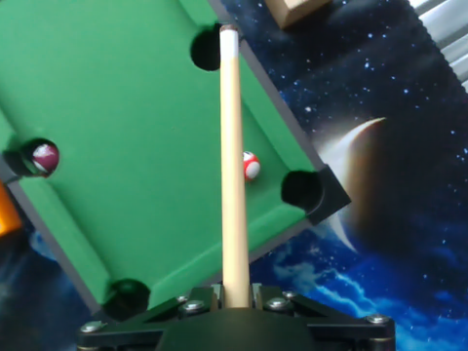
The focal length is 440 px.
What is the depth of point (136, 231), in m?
0.377
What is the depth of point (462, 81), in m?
0.441
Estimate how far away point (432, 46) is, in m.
0.434
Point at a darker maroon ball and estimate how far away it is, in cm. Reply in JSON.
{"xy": [47, 151], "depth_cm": 37.8}
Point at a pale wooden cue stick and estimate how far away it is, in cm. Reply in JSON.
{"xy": [235, 250], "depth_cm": 16.8}
